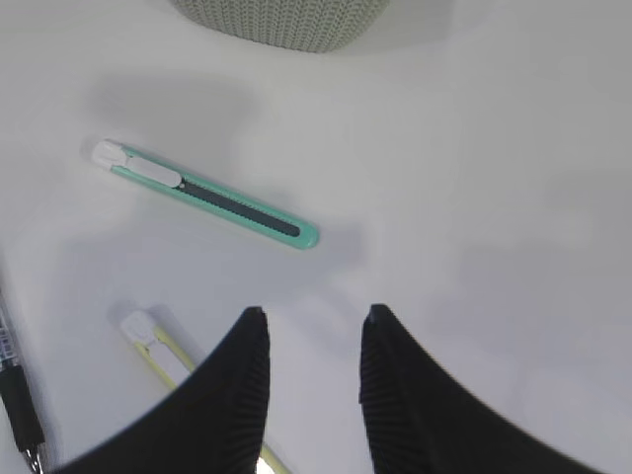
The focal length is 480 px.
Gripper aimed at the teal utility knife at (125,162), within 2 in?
no
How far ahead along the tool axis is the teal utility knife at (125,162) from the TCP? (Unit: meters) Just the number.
0.153
